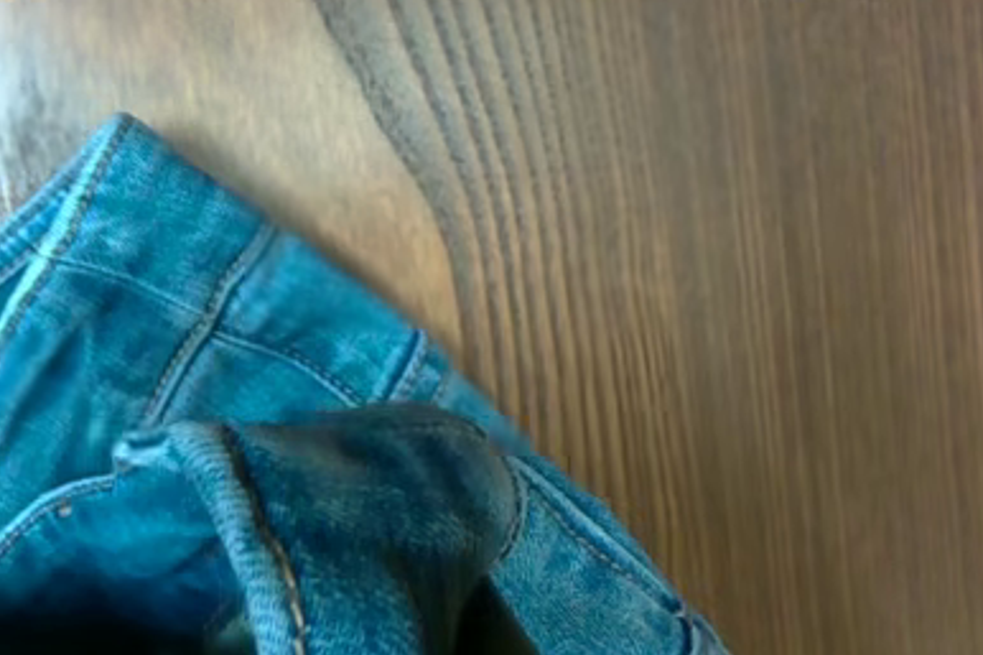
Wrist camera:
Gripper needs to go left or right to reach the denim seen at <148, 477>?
left
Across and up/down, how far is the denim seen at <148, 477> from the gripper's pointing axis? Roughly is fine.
0.06 metres to the left / 0.04 metres down
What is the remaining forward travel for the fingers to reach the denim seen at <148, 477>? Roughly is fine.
0.08 metres
